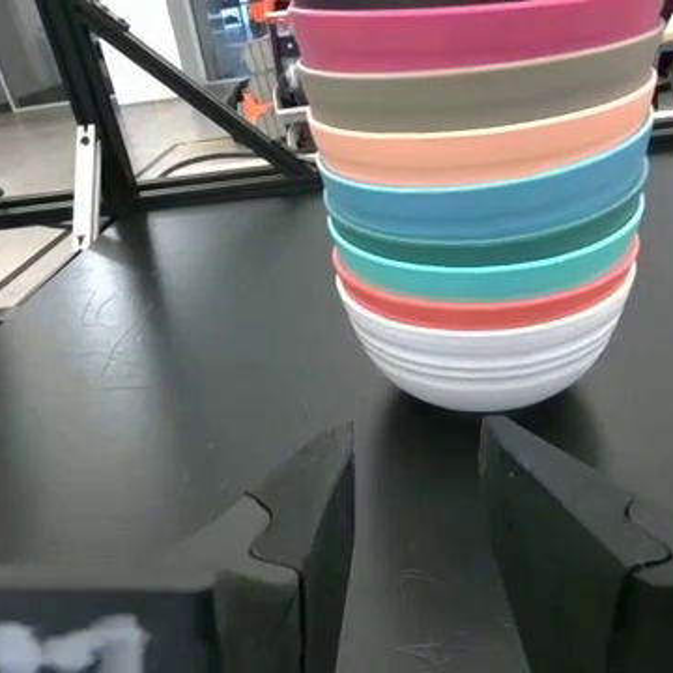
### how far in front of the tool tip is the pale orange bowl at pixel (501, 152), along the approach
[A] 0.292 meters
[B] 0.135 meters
B

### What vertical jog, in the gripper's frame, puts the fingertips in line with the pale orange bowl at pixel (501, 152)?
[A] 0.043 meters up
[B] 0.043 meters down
A

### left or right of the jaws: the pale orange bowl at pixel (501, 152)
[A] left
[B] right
B

